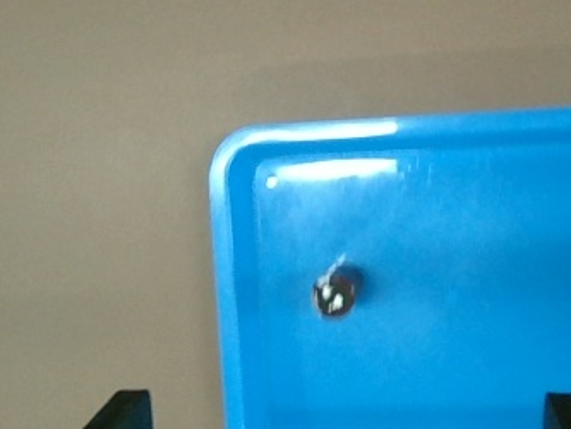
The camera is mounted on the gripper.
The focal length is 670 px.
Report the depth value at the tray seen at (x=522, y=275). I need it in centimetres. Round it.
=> about 46 centimetres
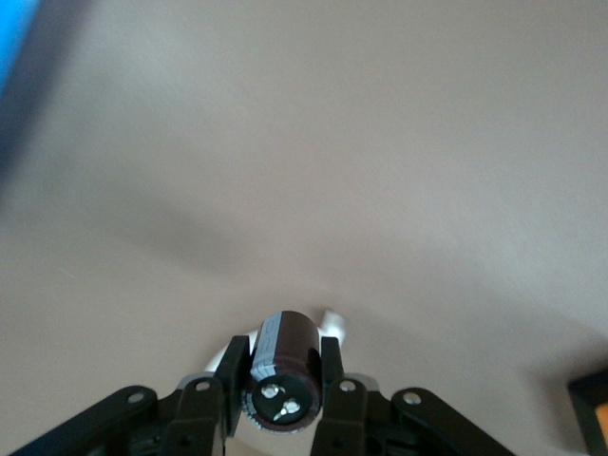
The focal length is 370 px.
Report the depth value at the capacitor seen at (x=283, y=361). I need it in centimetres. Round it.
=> about 13 centimetres
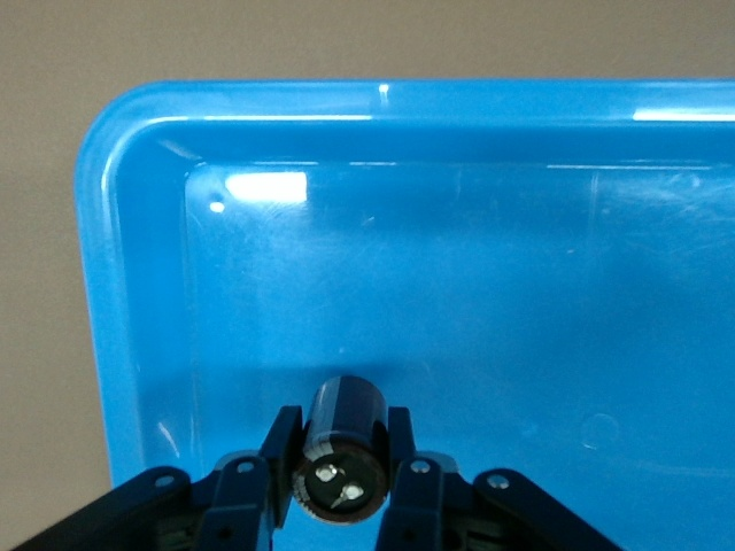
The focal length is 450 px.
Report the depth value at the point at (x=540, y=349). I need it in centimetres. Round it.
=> about 18 centimetres
